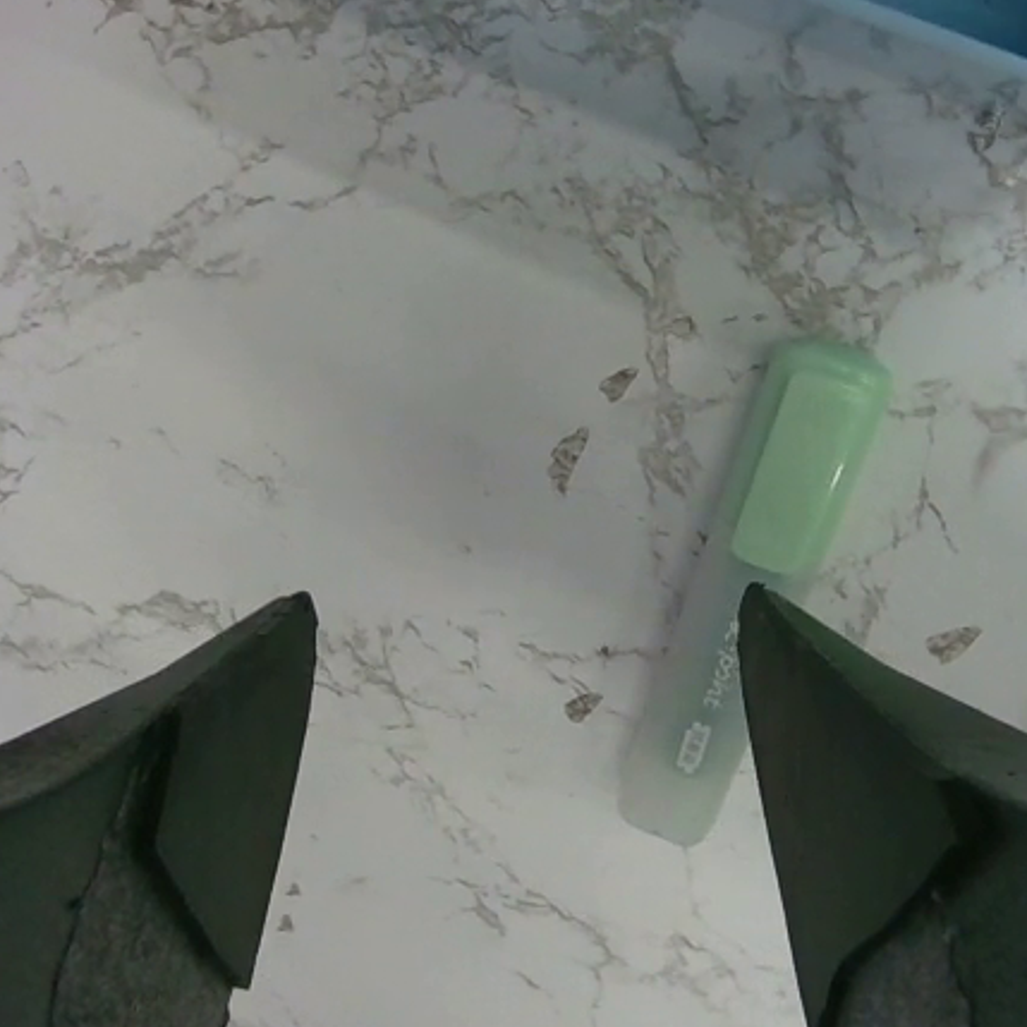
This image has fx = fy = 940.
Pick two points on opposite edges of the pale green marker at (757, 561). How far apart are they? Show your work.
Actual size: about 11.9 cm
Endpoints: (649, 832), (844, 345)
Apparent size = sqrt((844 - 649)^2 + (832 - 345)^2) = 525 px
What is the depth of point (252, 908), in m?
0.12
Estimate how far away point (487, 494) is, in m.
0.22
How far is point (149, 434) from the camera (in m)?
0.25
